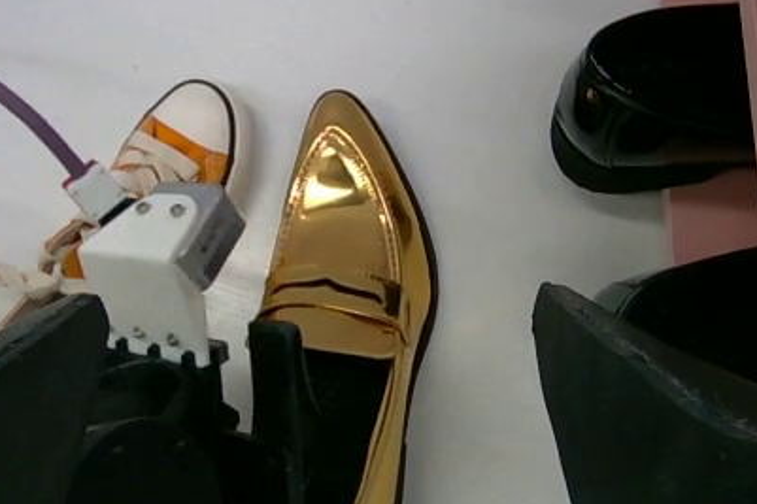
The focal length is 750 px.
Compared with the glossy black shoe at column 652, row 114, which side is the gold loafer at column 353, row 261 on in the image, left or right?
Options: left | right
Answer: left
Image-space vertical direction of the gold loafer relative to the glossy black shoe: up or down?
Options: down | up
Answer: down
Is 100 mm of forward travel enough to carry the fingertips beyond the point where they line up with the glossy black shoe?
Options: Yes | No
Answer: No
